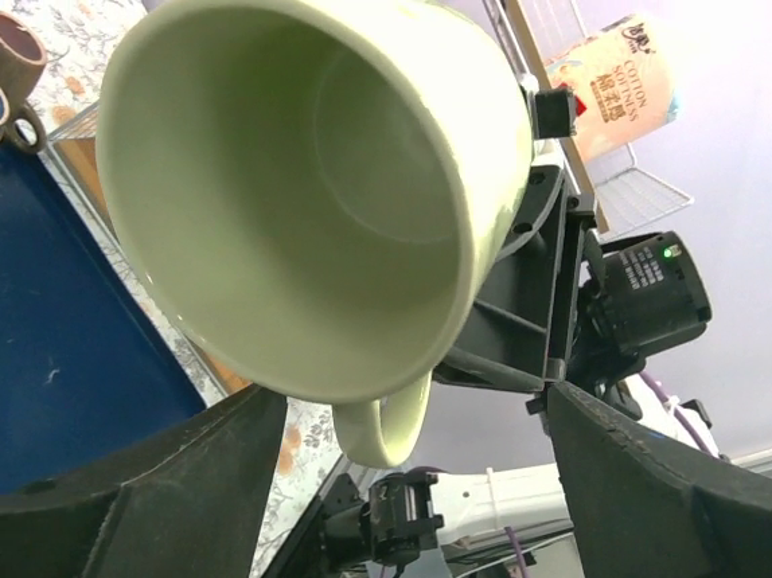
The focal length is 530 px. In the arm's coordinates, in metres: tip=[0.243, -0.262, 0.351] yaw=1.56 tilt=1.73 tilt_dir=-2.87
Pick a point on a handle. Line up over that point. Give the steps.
Handle: pixel (378, 437)
Going straight down, the gripper lands at: (381, 406)
Offset right in the picture ≈ -0.001 m
Offset up in the picture ≈ -0.015 m
Picture right, in the arm's axes = (cos(yaw), sin(yaw)) = (cos(1.56), sin(1.56)) = (0.011, 1.000)
Picture up, in the arm's axes = (-sin(yaw), cos(yaw)) = (-1.000, 0.011)
Move = offset right × picture right + offset up × picture up = -0.001 × (0.011, 1.000) + (-0.015) × (-1.000, 0.011) = (0.015, -0.001) m
Goal = tip + move = (0.243, -0.262) + (0.015, -0.001) = (0.258, -0.263) m
Distance to move = √(0.015² + (-0.001)²) = 0.015 m
Lined up before the move (within 0.02 m)? 0.015 < 0.02, so yes
